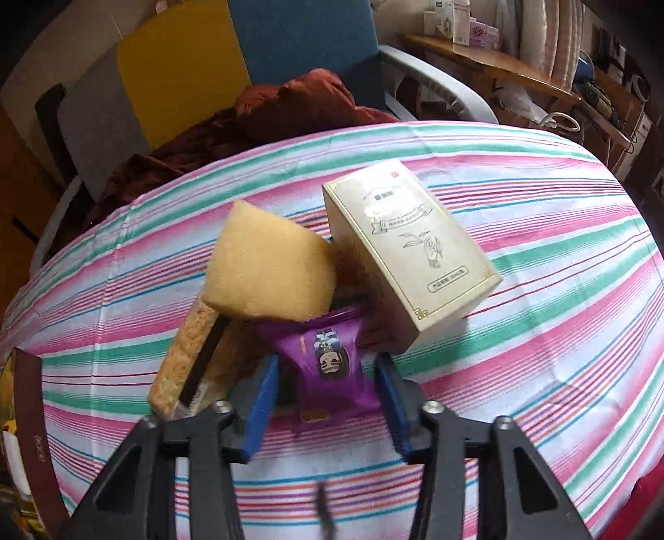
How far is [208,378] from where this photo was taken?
5.07 inches

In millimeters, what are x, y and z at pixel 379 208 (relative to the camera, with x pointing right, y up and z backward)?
(27, 42, -124)

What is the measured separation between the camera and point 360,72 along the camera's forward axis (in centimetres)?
51.5

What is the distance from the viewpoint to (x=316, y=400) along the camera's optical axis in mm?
109

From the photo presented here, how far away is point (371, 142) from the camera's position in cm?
22.4

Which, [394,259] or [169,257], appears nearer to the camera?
[394,259]

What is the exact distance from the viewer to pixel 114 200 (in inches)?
15.57

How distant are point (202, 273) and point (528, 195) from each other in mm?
299

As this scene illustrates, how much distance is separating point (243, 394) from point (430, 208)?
0.122m

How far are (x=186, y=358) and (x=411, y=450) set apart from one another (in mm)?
134

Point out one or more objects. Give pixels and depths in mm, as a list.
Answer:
- cream carton [411, 249]: 111 mm
- yellow sponge [270, 274]: 115 mm
- cereal bar [183, 366]: 134 mm
- striped tablecloth [540, 299]: 134 mm
- purple snack packet [332, 370]: 109 mm

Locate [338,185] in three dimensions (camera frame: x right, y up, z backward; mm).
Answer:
(7, 59, -135)

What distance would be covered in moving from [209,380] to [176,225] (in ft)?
0.530

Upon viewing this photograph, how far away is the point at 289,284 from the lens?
120 millimetres

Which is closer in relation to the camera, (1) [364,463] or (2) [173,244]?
(1) [364,463]

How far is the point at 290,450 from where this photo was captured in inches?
4.73

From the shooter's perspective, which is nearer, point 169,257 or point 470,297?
point 470,297

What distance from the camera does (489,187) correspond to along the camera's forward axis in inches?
7.18
